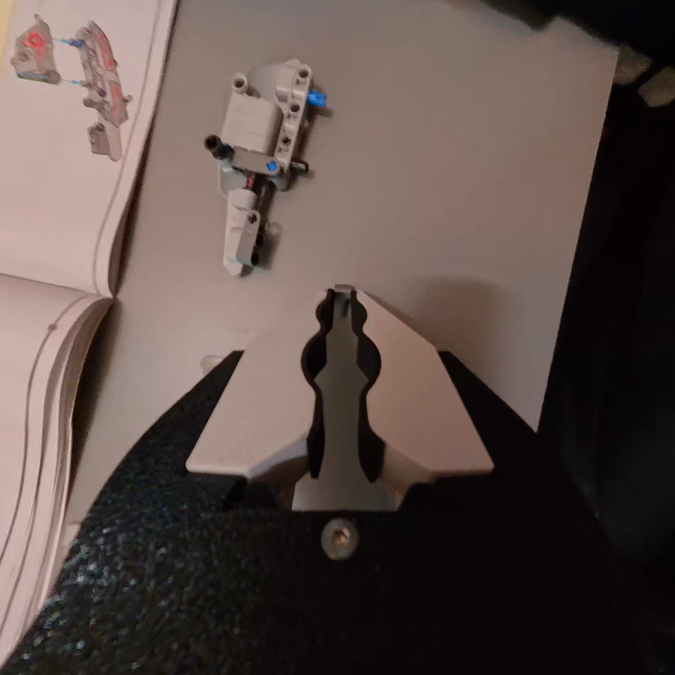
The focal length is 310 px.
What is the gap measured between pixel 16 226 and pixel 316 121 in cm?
15.0

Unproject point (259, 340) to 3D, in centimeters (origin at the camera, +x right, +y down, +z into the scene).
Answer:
(-2.6, 0.0, 10.4)

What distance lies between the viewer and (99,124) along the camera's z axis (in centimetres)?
14.8

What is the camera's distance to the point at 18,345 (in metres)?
0.127

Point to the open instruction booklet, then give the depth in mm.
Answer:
(54, 137), 147 mm

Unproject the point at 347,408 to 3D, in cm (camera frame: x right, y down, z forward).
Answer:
(0.6, 3.4, 15.4)

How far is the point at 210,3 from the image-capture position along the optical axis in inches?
5.92

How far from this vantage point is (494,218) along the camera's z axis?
15.5 centimetres

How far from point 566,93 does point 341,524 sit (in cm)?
22.4

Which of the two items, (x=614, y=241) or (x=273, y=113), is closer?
(x=273, y=113)

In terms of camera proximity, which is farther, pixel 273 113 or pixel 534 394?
pixel 534 394

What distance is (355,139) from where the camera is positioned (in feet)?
0.503

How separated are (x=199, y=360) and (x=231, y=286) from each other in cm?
4.0

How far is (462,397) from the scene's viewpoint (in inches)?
3.18

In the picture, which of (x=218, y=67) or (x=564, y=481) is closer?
(x=564, y=481)

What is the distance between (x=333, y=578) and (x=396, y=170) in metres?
0.165

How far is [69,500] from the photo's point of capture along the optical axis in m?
0.151

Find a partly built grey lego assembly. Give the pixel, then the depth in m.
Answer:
(263, 157), 0.135 m

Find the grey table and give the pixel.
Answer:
(453, 197)

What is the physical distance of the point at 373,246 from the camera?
0.506 ft
